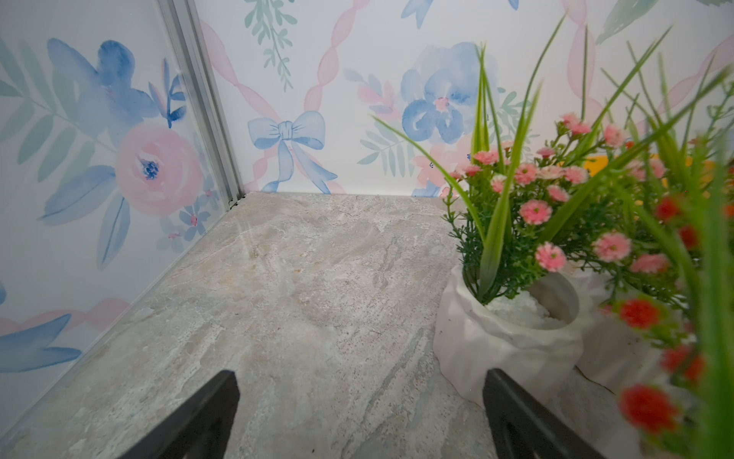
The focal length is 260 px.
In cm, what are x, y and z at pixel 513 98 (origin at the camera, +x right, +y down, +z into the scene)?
(23.9, -19.8, 40.2)

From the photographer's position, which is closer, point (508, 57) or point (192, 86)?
point (508, 57)

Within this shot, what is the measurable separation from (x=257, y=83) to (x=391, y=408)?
46.5 cm

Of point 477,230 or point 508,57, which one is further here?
point 508,57

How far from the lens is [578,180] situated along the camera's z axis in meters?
0.117

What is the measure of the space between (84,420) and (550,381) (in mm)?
318

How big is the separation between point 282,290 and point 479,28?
16.73 inches

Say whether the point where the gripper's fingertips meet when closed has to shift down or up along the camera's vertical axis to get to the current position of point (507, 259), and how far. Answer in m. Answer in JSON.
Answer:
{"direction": "up", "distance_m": 0.037}

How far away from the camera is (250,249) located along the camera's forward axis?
338mm

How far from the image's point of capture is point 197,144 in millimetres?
433

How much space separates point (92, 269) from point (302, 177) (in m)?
0.313

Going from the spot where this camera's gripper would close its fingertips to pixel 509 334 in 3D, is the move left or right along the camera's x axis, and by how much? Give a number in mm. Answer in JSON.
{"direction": "right", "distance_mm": 82}

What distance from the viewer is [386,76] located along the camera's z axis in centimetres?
40.1

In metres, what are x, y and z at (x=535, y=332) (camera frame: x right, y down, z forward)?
(0.095, 0.050, 0.140)

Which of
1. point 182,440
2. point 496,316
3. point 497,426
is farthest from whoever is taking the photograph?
point 496,316

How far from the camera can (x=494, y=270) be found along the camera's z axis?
0.472 feet

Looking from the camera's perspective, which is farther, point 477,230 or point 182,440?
point 477,230

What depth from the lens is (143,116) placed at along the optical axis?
341 millimetres

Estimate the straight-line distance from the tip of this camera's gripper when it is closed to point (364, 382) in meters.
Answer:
0.121

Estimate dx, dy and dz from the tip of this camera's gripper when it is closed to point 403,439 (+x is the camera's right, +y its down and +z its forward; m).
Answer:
(0.028, 0.078, 0.076)

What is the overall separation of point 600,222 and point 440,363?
0.145m

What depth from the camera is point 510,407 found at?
80mm

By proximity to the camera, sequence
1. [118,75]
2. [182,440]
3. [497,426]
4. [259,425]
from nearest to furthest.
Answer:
1. [182,440]
2. [497,426]
3. [259,425]
4. [118,75]

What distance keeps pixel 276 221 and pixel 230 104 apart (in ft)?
0.719

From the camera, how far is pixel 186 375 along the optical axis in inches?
8.20

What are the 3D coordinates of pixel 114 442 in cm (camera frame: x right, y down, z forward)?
(-16.7, 13.2, 17.3)

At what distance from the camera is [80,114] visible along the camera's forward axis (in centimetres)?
27.2
